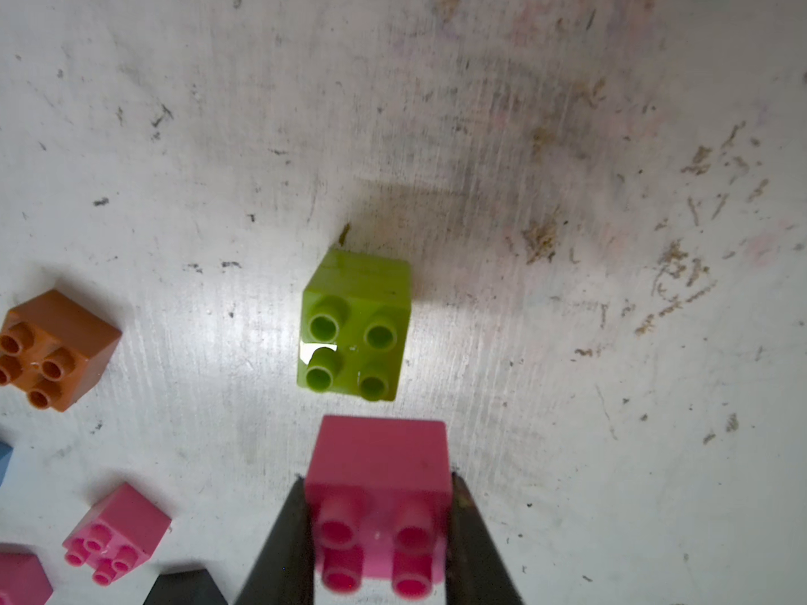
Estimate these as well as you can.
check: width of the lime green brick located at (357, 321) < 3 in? Yes.
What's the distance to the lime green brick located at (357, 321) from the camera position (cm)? Its depth is about 11.3 cm.
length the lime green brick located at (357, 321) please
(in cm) Roughly 4.7 cm.
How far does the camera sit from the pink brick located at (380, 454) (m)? Around 0.092 m.
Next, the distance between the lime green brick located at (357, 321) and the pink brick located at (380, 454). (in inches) They're about 1.4 in apart.
